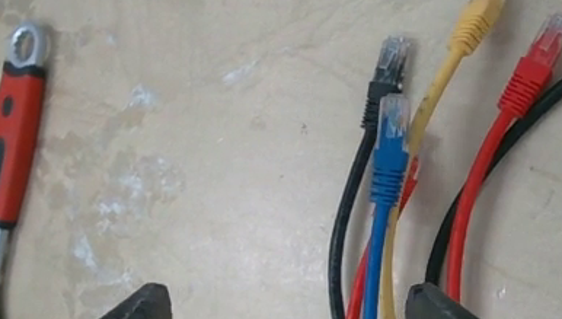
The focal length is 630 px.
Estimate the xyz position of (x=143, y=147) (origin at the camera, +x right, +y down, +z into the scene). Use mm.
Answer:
(-80, -6, 373)

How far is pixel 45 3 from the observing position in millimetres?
433

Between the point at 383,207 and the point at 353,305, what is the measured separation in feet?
0.155

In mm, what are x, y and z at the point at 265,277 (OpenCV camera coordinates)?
(-8, 60, 319)

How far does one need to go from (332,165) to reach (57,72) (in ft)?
0.696

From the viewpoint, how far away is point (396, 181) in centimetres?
25.0

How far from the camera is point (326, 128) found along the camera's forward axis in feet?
1.022

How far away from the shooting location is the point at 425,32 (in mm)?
291

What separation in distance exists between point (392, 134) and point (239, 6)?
133 millimetres

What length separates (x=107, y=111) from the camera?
0.392 metres

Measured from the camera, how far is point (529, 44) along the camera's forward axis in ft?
0.874

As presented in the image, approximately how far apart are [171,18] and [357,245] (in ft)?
0.574

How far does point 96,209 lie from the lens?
0.387 m

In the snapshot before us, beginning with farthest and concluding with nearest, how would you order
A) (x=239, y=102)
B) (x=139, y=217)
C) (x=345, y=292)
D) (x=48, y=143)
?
(x=48, y=143) → (x=139, y=217) → (x=239, y=102) → (x=345, y=292)

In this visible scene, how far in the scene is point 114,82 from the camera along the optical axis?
0.392 meters

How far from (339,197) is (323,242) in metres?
0.023

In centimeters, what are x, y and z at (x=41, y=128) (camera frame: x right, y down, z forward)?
(-15.7, -1.9, 42.2)

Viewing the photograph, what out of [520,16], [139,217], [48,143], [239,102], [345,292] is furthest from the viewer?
[48,143]

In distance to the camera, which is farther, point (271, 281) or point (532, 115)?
point (271, 281)

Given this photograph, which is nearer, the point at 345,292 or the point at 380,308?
the point at 380,308

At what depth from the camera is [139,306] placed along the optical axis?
0.121 metres

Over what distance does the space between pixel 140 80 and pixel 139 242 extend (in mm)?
95

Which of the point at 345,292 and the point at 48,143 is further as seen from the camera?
the point at 48,143
